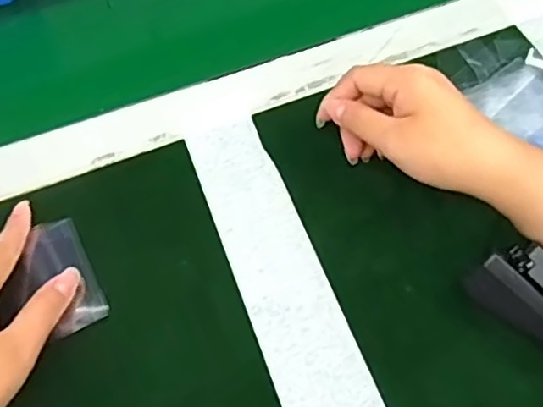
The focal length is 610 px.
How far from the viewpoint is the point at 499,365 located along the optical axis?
13.91 inches

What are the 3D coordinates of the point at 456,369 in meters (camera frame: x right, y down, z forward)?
(0.101, 0.087, 0.355)

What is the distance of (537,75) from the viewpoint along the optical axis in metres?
0.441

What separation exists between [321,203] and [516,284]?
12.2 centimetres

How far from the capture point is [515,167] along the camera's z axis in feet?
1.125

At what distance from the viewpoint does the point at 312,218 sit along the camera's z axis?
0.395 meters

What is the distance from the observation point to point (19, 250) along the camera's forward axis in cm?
37.5

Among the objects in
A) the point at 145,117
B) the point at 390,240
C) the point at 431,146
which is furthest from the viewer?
the point at 145,117

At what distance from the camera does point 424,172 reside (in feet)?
1.173

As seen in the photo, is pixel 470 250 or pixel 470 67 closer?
pixel 470 250

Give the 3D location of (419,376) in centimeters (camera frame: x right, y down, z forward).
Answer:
(8.1, 9.1, 35.5)

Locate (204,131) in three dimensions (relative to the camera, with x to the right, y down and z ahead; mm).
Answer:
(-46, -52, 424)

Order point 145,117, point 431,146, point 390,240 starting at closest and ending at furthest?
point 431,146
point 390,240
point 145,117

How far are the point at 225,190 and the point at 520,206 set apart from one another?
0.178 m

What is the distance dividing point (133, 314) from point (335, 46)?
0.242 metres

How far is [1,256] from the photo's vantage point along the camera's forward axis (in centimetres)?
35.8

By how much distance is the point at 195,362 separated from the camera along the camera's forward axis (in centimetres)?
36.3

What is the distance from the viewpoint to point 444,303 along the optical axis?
366mm

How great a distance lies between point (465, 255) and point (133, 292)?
19.7 cm

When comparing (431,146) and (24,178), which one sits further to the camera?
(24,178)

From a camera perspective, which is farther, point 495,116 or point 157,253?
point 495,116

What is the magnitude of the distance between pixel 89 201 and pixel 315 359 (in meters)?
0.173

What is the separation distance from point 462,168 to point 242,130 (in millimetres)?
152
